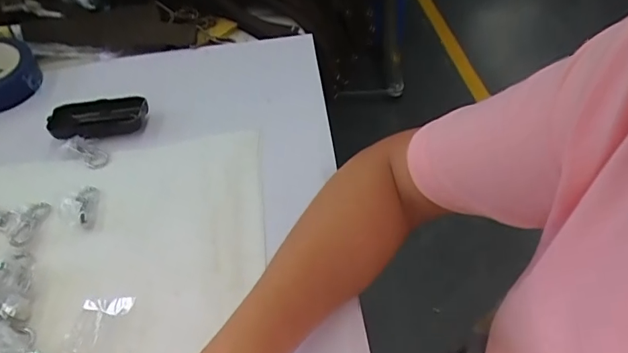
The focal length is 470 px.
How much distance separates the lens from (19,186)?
1.662ft

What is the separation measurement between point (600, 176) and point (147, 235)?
1.164 ft

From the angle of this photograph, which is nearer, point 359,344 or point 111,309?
point 359,344

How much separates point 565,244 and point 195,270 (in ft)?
0.916

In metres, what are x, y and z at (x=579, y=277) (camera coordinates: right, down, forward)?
(0.141, 0.053, 0.248)

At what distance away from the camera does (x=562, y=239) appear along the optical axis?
0.262 metres

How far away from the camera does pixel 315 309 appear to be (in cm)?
32.8

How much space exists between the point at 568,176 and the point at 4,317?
1.379ft

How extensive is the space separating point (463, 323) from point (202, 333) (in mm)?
949

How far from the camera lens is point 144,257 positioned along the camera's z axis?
1.339 ft

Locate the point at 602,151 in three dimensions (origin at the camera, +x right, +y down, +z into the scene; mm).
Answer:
(145, -13, 235)

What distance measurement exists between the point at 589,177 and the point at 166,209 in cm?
34.4

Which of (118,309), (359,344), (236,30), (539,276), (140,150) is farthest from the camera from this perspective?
(236,30)

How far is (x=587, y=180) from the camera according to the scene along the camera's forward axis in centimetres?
24.7

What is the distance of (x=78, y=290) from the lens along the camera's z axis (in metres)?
0.401

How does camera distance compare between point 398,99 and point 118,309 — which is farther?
point 398,99

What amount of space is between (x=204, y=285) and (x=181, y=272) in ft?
0.076

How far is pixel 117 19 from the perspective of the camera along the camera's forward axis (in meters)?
0.661

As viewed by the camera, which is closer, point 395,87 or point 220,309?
point 220,309

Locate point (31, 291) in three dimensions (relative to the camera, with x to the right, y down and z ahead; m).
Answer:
(-0.244, 0.099, 0.405)

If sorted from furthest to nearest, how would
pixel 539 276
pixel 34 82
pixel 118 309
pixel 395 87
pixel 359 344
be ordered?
pixel 395 87 → pixel 34 82 → pixel 118 309 → pixel 359 344 → pixel 539 276

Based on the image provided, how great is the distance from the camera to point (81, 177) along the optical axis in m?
0.499

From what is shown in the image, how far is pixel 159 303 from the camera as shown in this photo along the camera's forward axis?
38.1cm
